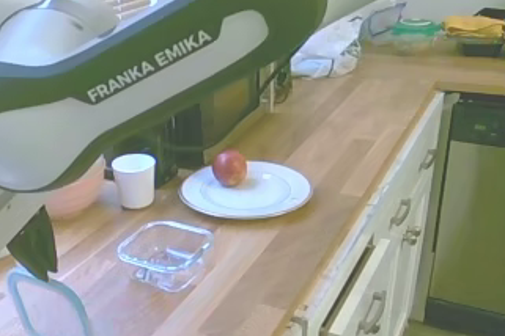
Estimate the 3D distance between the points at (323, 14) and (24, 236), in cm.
38.4
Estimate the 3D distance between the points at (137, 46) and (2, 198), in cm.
27.3
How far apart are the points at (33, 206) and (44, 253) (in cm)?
7.4
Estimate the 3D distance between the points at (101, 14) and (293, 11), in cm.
17.5
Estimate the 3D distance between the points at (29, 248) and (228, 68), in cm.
35.2
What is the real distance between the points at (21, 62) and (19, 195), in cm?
22.0
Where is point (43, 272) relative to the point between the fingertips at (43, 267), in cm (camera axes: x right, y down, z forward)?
0.3, 0.3, -1.6
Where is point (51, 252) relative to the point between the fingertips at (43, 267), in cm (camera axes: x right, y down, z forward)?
1.1, -1.9, -1.4
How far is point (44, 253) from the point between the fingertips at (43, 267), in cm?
2.7
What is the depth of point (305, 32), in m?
0.355
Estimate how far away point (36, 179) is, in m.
0.413
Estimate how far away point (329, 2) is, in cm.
35.7
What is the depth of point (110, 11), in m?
0.481
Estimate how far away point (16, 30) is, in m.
0.429
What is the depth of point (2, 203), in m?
0.576
